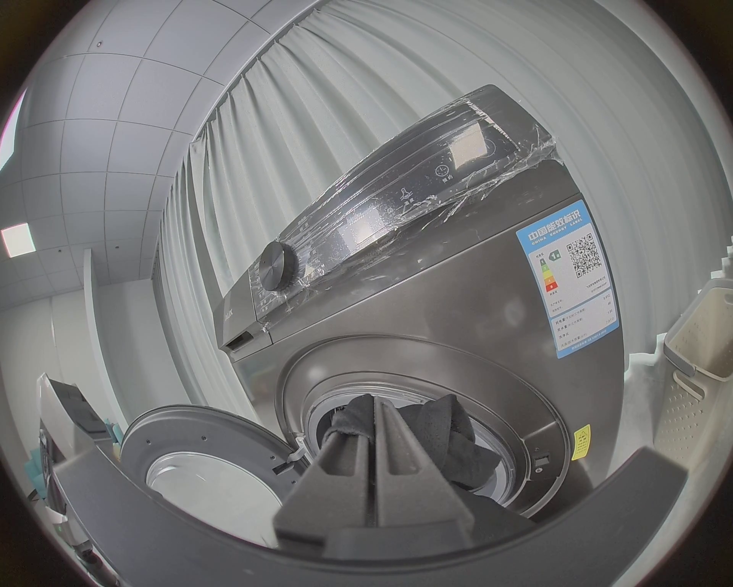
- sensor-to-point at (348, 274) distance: 0.187 metres
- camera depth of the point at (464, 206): 0.134 metres
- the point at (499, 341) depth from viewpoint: 0.141 metres
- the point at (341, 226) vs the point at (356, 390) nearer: the point at (341, 226)
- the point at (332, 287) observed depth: 0.199 metres
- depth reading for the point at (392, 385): 0.205 metres
